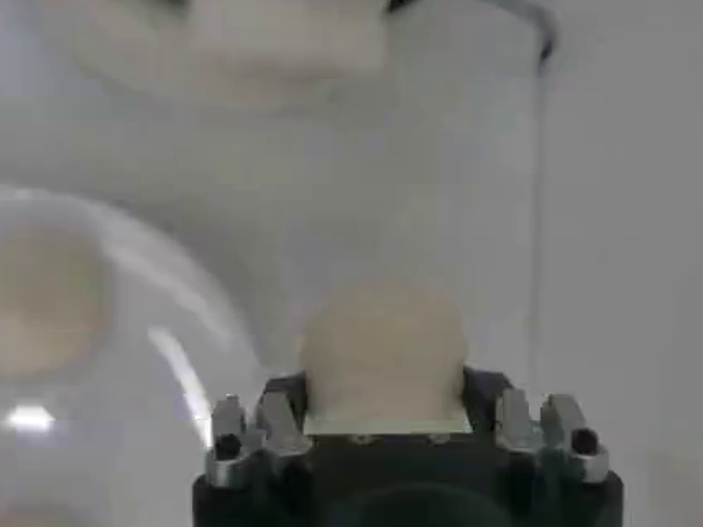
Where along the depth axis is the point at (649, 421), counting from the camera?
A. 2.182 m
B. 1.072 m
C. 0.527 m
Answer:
C
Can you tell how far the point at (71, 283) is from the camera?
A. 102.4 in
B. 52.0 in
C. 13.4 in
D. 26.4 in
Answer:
C
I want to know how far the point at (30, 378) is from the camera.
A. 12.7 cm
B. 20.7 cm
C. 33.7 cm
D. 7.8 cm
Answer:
C
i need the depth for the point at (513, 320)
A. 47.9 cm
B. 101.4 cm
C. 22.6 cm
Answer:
A
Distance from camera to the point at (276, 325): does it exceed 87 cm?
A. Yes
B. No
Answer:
B
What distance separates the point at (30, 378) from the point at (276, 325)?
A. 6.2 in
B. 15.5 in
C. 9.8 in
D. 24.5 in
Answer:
A
